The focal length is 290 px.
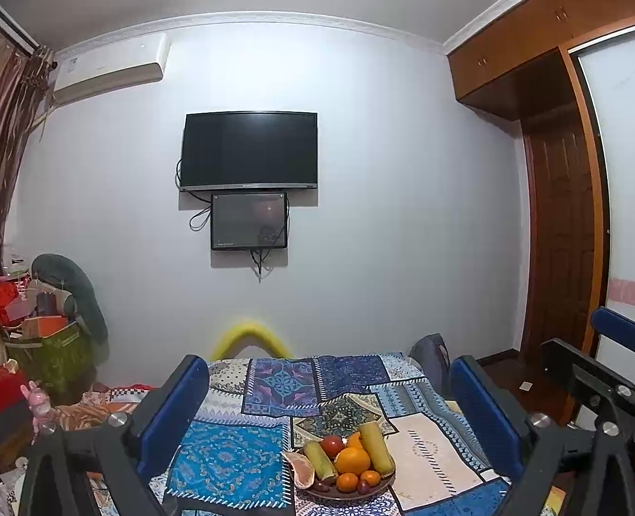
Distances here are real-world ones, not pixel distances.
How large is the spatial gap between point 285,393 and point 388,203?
1.266m

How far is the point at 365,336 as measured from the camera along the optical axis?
1678mm

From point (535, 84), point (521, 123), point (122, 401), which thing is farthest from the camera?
point (521, 123)

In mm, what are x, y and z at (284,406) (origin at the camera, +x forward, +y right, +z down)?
(673, -89, 378)

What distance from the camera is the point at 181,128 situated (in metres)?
1.392

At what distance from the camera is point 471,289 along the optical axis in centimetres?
183.5

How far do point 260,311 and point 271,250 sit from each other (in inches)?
13.08

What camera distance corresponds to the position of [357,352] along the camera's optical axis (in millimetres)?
1677

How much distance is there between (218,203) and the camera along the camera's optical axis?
138.9 cm

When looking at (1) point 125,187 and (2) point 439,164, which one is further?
(2) point 439,164

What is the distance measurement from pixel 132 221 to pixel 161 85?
33.05 inches

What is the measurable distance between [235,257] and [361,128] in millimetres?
1036

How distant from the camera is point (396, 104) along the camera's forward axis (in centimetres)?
164.1

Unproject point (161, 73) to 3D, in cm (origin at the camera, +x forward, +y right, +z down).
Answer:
(129.5, -93.7, -110.9)

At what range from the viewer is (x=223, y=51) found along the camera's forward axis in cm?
139.5

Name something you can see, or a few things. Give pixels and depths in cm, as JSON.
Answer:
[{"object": "dark television", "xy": [249, 151], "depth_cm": 141.0}, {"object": "patchwork tablecloth", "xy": [235, 462], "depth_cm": 43.9}, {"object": "smaller screen", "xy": [249, 221], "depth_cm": 142.7}, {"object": "brown fruit bowl", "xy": [344, 497], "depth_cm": 34.7}, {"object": "grapefruit slice", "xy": [299, 469], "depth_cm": 39.8}, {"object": "red fruit", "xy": [332, 445], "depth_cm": 47.1}]

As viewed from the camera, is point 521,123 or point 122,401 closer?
point 122,401

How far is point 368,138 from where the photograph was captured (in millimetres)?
1614
